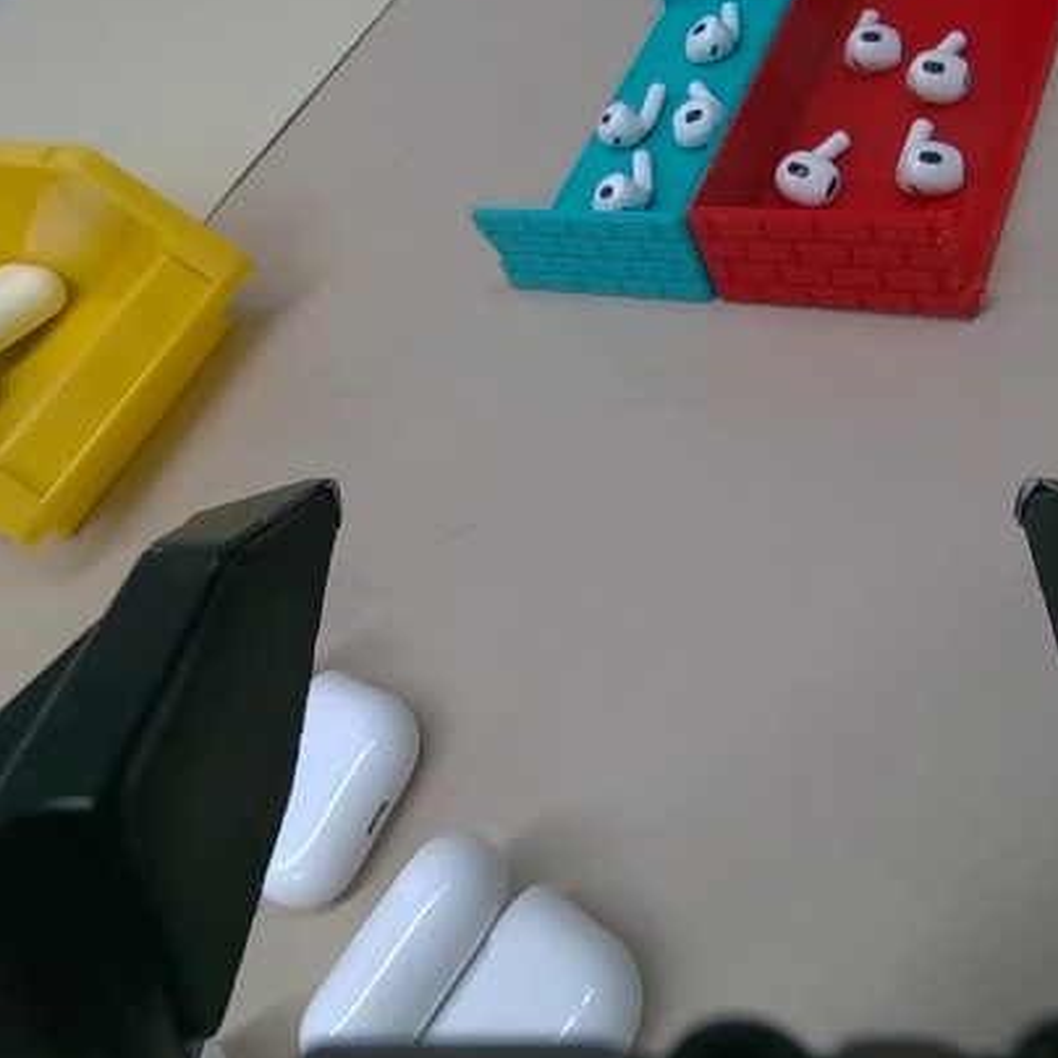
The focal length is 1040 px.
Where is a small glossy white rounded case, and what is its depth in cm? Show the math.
Pixel: (357, 750)
Edges: (320, 904), (371, 687)
Apparent size = sqrt((371 - 320)^2 + (904 - 687)^2) = 223 px
Real size: about 4.8 cm
Depth = focal length * real size / apparent size = 1040 * 4.8 / 223 = 22.4 cm
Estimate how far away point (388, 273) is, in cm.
35.4
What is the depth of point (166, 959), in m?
0.066
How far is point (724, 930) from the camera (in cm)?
19.7
